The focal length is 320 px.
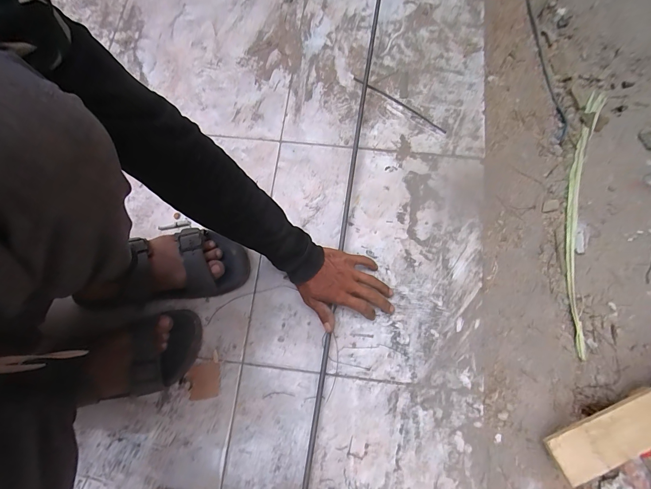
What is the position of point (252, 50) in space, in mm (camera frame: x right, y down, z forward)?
(-151, -400, 655)

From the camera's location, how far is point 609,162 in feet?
2.08

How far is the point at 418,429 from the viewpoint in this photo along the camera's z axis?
1.548ft

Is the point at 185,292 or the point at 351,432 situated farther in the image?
the point at 185,292

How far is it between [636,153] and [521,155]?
24.8 centimetres

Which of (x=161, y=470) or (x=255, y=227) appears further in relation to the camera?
(x=161, y=470)

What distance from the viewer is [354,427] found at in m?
0.47

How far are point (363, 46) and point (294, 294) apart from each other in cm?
52.3

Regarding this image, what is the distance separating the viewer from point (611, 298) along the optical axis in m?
0.56

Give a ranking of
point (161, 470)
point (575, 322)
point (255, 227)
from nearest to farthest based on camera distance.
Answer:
point (255, 227) → point (161, 470) → point (575, 322)

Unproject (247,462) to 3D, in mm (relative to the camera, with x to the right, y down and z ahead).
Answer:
(-114, 318, 466)

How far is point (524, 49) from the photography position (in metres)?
0.66

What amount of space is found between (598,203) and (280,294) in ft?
2.05

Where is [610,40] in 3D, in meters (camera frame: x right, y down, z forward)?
(0.642, -0.459, 0.715)

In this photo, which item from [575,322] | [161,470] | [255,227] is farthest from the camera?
[575,322]

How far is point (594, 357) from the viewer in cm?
53.3

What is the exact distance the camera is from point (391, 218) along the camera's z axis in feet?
1.82

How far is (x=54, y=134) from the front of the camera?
0.555ft

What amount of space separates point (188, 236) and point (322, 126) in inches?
12.56

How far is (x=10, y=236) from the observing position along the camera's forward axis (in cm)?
17.3

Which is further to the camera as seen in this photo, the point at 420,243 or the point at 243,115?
the point at 243,115

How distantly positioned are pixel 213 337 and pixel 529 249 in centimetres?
55.0

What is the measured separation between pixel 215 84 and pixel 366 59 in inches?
12.02
